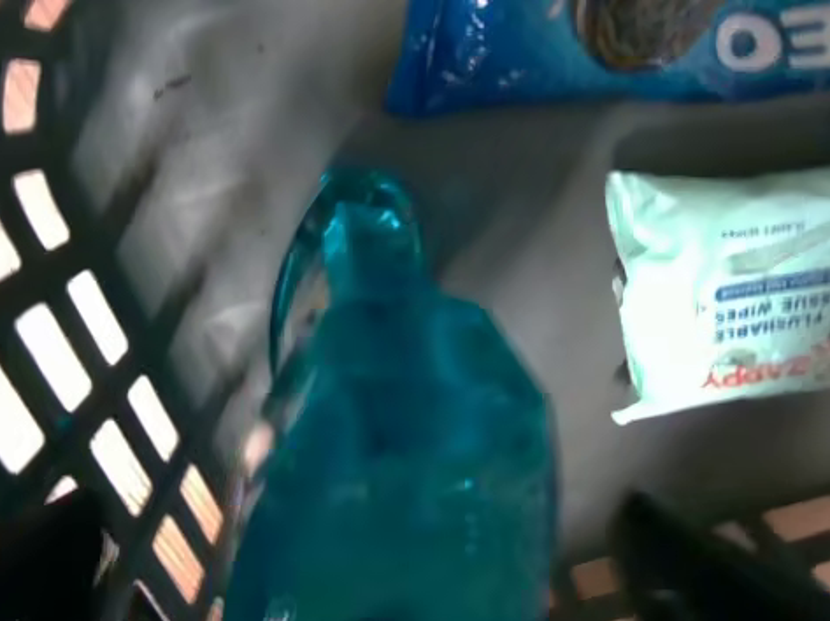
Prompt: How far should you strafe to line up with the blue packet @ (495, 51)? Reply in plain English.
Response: Something like 3.6 cm right.

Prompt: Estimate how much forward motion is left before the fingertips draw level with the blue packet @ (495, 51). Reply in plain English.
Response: Roughly 8.8 cm.

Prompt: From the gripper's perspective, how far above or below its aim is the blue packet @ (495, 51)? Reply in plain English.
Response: About 6.9 cm up.

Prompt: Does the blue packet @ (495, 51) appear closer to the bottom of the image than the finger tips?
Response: No.

